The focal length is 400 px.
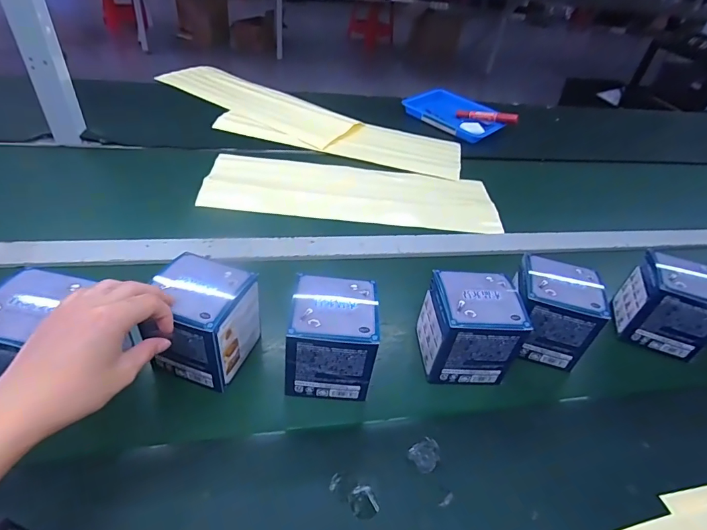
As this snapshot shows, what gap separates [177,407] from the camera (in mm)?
392

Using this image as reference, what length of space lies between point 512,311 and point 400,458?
172mm

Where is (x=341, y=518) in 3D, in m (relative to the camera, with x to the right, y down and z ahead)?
(-0.010, 0.201, 0.321)

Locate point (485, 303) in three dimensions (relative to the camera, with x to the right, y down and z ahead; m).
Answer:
(0.129, 0.037, 0.395)

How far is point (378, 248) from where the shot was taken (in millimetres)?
592

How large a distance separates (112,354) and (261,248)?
11.93 inches

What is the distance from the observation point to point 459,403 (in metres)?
0.414

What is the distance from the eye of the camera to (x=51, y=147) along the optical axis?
26.97 inches

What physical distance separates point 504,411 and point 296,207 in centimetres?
43.4

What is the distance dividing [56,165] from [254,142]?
12.75 inches

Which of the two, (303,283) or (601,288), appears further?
(601,288)

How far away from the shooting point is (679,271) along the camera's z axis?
497 millimetres

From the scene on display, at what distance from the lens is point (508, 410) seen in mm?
418

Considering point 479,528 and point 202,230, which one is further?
point 202,230

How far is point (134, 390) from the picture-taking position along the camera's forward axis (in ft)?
1.237

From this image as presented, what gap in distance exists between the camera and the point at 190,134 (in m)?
0.763

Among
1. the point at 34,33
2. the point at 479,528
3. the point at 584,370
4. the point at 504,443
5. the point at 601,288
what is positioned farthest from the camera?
the point at 34,33

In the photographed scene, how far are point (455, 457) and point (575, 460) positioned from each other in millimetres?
120

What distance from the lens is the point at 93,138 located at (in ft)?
2.300

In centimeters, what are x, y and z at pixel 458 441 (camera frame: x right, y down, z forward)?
(9.9, 16.6, 38.0)

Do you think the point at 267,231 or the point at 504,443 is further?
the point at 267,231

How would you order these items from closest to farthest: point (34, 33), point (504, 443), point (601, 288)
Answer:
point (504, 443) < point (601, 288) < point (34, 33)

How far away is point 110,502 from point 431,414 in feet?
0.943
